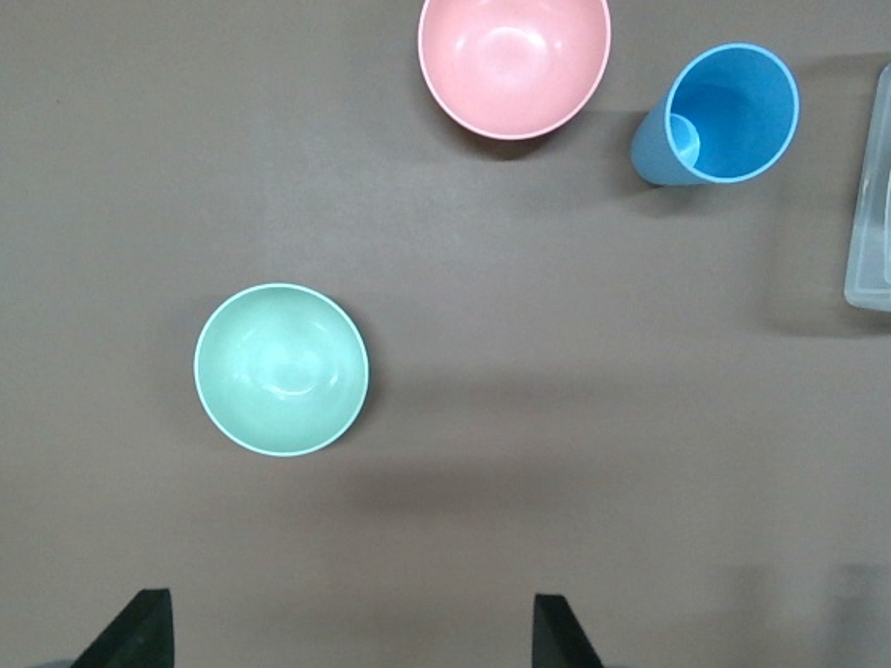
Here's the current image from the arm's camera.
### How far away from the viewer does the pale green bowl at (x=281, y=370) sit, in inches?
20.4 in

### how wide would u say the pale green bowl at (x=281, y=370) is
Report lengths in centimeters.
13.8 cm

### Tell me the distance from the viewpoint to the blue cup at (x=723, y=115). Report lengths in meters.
0.444 m

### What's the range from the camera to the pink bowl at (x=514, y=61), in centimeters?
46.8 cm

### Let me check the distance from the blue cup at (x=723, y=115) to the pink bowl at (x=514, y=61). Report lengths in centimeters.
15.9 cm

